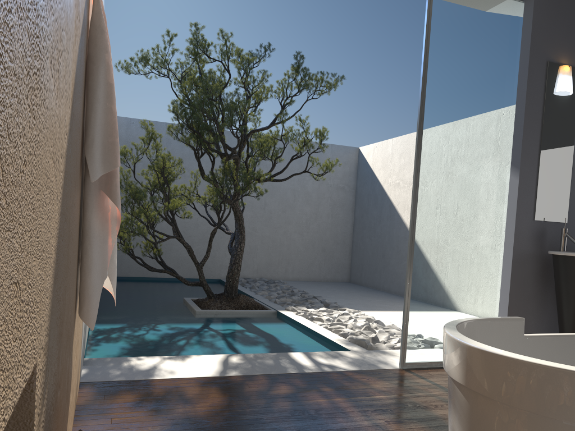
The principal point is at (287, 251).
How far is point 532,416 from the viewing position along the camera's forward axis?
4.30ft

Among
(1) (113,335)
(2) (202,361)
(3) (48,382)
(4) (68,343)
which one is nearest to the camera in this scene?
(3) (48,382)

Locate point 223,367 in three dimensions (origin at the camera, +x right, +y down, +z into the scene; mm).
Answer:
(-458, 829, 3537)

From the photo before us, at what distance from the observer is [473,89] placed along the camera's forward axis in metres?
3.89

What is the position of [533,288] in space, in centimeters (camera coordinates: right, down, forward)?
(202, 30, 408)

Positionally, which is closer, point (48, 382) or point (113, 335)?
point (48, 382)

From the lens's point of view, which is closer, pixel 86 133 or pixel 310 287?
pixel 86 133

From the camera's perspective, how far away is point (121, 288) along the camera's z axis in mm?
7599

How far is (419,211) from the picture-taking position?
12.4ft

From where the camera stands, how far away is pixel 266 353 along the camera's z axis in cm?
401

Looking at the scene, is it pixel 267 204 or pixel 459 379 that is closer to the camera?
pixel 459 379

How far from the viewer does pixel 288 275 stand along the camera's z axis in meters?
9.74

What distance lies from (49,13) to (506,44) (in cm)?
398

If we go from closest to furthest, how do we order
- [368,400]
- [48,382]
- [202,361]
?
1. [48,382]
2. [368,400]
3. [202,361]

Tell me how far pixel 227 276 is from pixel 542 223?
11.9 feet

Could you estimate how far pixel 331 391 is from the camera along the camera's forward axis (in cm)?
316

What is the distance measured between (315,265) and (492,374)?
28.0ft

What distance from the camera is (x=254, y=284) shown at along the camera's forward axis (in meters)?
8.10

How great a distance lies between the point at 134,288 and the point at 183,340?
344 cm

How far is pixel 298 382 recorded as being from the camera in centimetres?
330

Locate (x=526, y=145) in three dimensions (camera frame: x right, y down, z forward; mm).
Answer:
(1904, -849, 3958)

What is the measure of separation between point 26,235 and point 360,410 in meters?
2.45

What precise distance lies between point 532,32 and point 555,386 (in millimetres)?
3578
